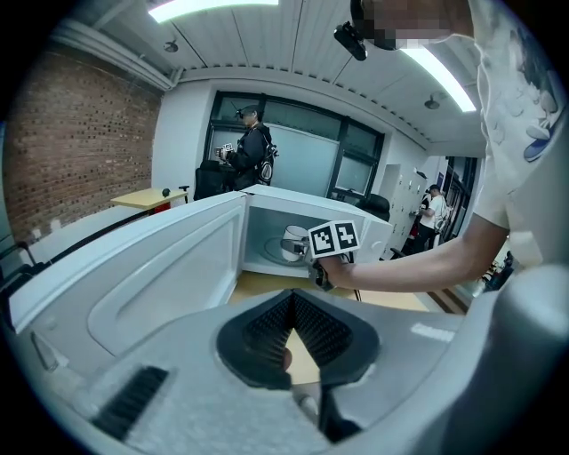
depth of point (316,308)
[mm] Roughly 78 millimetres.
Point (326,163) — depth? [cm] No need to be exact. It's about 220 centimetres away.
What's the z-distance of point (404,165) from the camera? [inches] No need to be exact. 65 inches or so.
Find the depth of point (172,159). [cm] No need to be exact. I'd say 174 centimetres.
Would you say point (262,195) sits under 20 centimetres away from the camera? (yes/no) no
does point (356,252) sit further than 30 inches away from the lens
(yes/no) no
